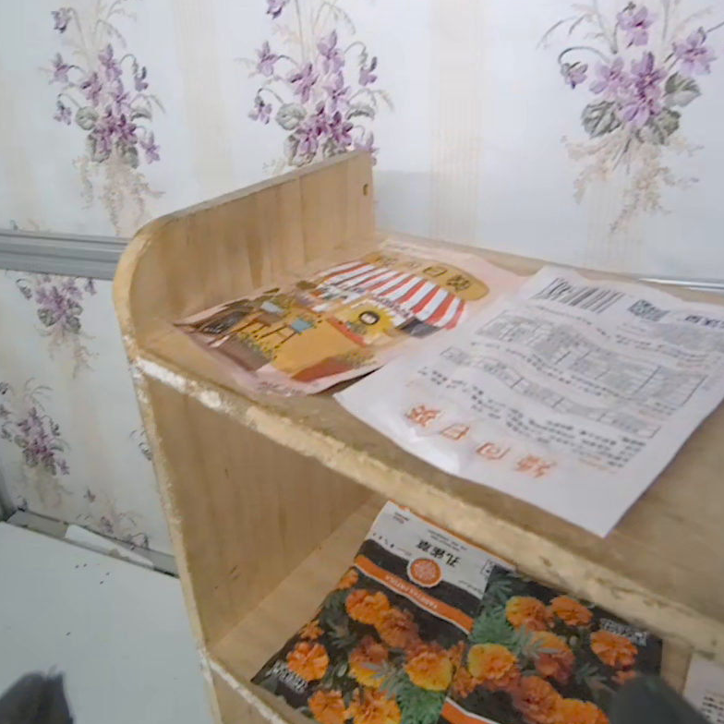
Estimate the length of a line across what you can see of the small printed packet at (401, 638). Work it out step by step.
Real size ≈ 9.5 cm
Opposite edges: (331, 591), (456, 675)
Size in pixels = √((456 - 331)² + (675 - 591)²) = 151 px
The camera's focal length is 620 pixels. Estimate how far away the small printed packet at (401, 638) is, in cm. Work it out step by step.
Depth = focal length × real size / size in pixels = 620 × 9.5 / 151 = 39.0 cm
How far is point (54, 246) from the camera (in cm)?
64.0
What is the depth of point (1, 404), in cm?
81.8
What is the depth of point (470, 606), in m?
0.423
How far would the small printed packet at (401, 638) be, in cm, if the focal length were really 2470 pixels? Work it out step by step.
Depth = focal length × real size / size in pixels = 2470 × 9.5 / 151 = 155.4 cm
